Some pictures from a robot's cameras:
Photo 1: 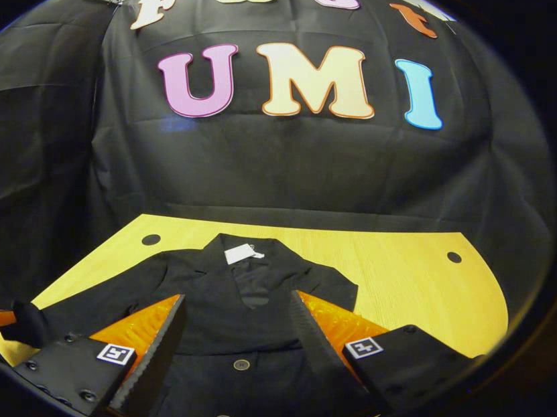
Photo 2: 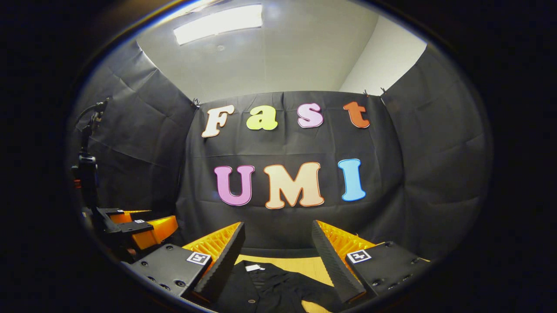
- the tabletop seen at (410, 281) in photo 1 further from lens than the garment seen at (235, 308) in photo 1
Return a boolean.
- true
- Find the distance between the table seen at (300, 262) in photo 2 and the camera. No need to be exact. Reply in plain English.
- Looking through the camera, the table seen at (300, 262) in photo 2 is about 596 mm away.
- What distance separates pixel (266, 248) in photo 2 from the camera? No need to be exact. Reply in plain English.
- Pixel (266, 248) in photo 2 has a depth from the camera of 810 mm.
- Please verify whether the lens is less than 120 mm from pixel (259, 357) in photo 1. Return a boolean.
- false
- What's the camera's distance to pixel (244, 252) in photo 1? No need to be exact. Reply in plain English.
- The image puts pixel (244, 252) in photo 1 at a depth of 505 mm.
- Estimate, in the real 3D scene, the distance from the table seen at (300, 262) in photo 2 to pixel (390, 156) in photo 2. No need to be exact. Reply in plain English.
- In the real scene, the table seen at (300, 262) in photo 2 and pixel (390, 156) in photo 2 are separated by 994 mm, point to point.
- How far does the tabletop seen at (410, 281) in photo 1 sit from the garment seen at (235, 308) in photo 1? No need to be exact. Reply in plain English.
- The distance from the garment seen at (235, 308) in photo 1 to the tabletop seen at (410, 281) in photo 1 is 372 mm.
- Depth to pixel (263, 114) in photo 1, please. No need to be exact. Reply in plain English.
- Pixel (263, 114) in photo 1 is at a depth of 661 mm.
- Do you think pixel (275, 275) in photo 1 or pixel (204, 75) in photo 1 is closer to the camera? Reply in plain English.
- Between pixel (275, 275) in photo 1 and pixel (204, 75) in photo 1, the lens is nearest to pixel (275, 275) in photo 1.
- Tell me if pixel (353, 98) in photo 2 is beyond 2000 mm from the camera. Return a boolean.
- false
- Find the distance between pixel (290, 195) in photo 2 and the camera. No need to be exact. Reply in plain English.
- Measured from the camera, pixel (290, 195) in photo 2 is 851 mm away.
